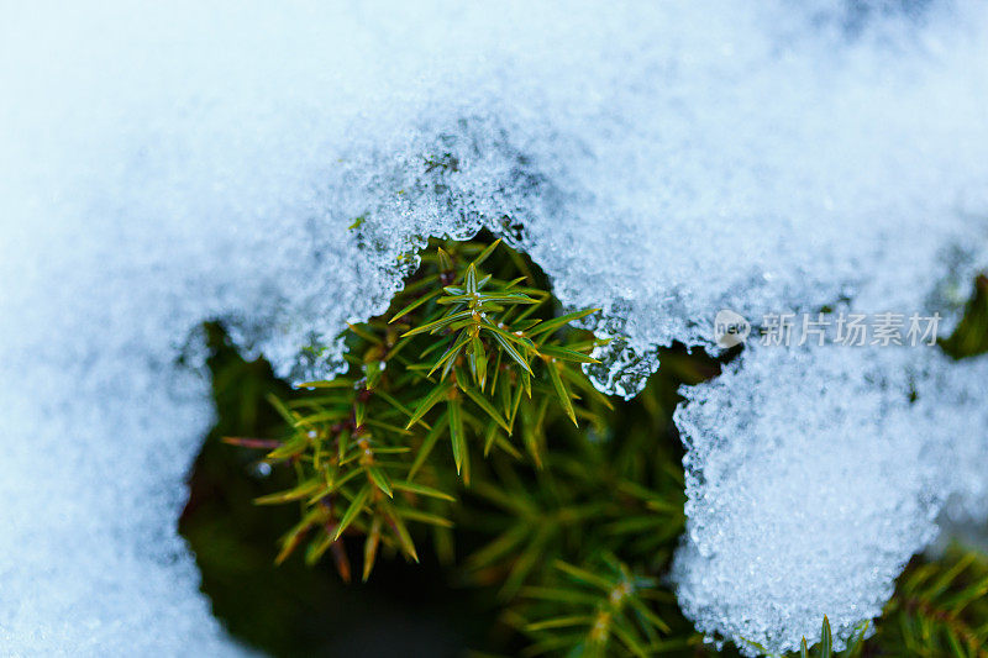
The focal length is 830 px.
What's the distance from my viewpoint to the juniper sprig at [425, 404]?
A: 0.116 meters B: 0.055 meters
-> A: 0.116 meters
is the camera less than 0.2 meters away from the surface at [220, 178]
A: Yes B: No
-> A: Yes
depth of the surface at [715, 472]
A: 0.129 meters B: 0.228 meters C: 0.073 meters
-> A: 0.129 meters
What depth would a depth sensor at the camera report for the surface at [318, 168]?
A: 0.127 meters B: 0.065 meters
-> A: 0.127 meters
